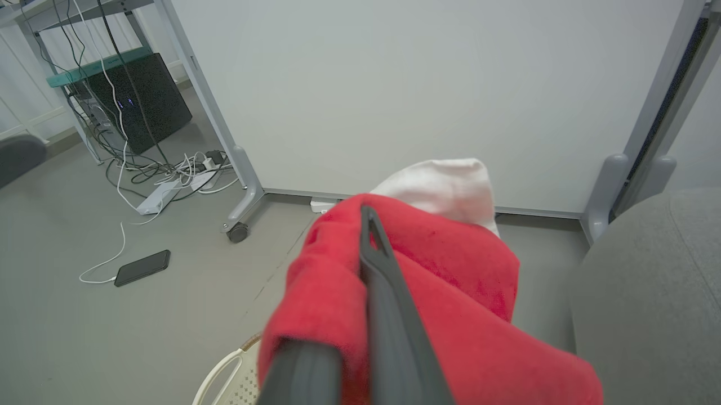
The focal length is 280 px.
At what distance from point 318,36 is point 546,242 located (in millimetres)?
728

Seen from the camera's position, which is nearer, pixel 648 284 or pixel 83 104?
pixel 648 284

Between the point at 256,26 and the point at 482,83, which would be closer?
the point at 482,83

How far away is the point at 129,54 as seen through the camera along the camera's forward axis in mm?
1509

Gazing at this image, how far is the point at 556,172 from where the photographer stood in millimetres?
595

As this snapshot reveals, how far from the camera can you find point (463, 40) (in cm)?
49.6

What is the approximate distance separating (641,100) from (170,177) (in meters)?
1.62

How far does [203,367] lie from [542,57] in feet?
2.99

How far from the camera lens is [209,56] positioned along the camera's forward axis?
0.69 meters

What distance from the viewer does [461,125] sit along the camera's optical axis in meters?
0.60

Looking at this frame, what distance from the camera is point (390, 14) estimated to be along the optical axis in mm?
506

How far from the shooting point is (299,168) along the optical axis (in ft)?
2.75

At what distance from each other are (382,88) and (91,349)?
0.96 meters

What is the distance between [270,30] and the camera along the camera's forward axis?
1.952ft

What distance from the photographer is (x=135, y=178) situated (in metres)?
1.36

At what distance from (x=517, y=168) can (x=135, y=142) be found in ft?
6.28

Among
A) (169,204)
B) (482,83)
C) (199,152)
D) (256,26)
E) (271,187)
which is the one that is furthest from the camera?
(199,152)

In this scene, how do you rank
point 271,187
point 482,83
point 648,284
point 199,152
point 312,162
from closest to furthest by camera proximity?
point 648,284, point 482,83, point 312,162, point 271,187, point 199,152

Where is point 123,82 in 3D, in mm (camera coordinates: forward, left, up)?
(1462, 1294, 644)

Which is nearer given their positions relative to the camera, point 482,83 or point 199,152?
point 482,83

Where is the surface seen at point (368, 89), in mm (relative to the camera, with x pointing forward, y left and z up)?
(613, -22, 244)

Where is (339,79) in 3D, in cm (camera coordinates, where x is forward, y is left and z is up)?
(61.8, 4.2, 27.1)

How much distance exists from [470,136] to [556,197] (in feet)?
0.83
